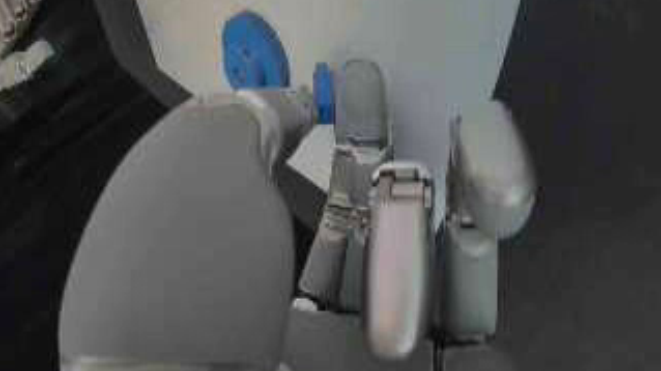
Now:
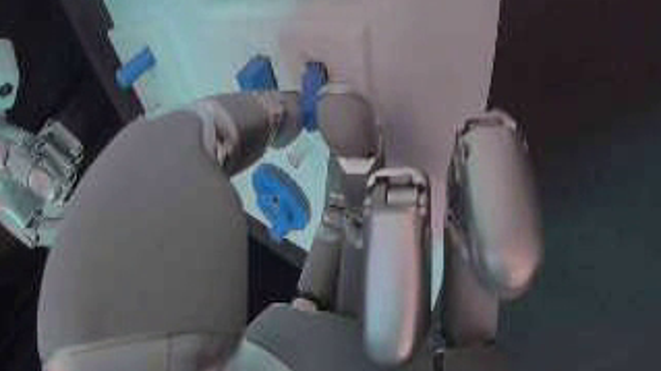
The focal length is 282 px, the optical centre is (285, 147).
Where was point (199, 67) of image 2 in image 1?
out of view
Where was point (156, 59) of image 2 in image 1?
out of view
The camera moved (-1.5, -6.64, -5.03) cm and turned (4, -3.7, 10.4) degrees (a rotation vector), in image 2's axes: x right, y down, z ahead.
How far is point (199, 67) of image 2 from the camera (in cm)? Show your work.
In image 1: out of view, so can't triangulate
Depth ≈ 21.6 cm
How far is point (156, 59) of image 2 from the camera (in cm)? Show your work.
In image 1: out of view, so can't triangulate
Depth ≈ 25.4 cm
